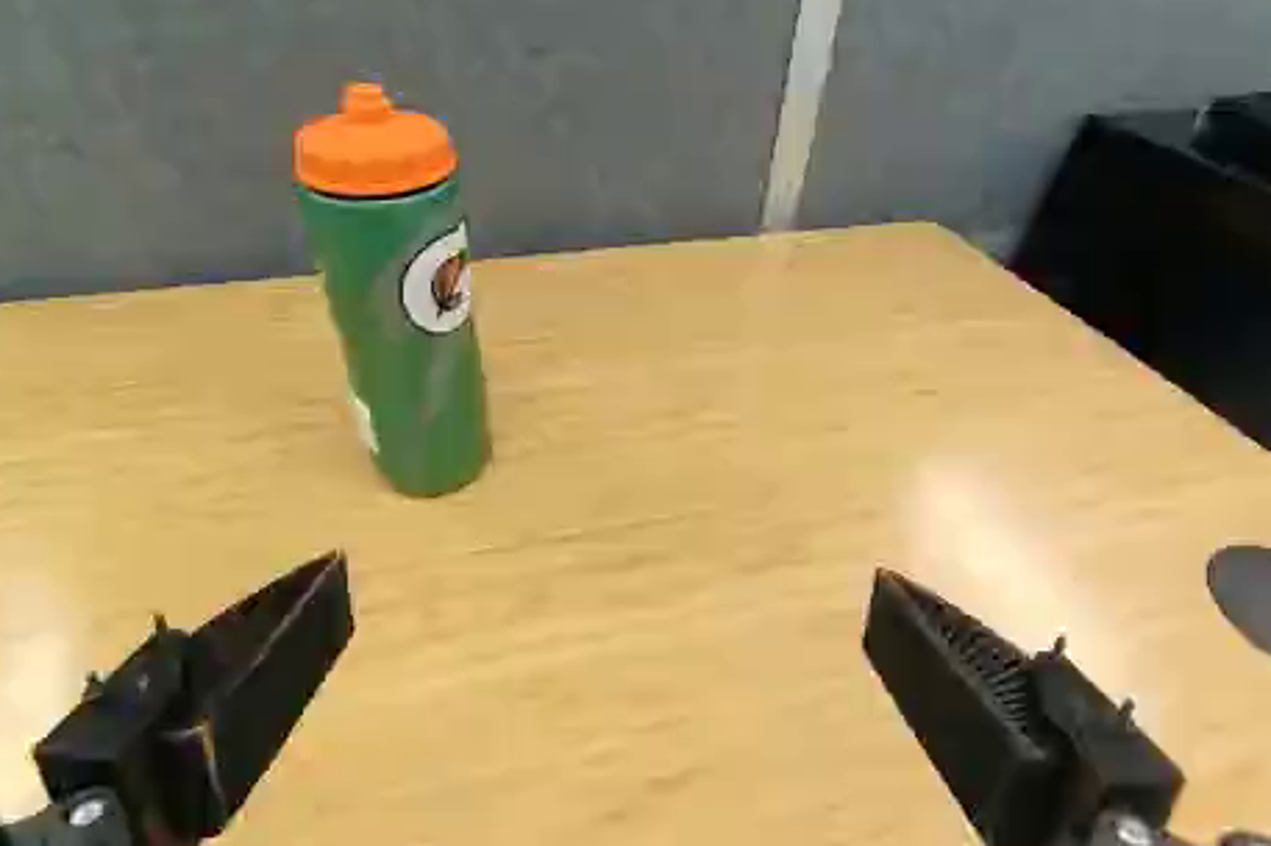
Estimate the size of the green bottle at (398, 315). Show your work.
True size ≈ 21.5 cm
Edge pixels: (362, 85), (427, 494)
Size in pixels = √((427 − 362)² + (494 − 85)²) = 414 px
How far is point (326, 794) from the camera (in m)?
0.272
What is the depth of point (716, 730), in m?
0.297
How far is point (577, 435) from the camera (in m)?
0.447
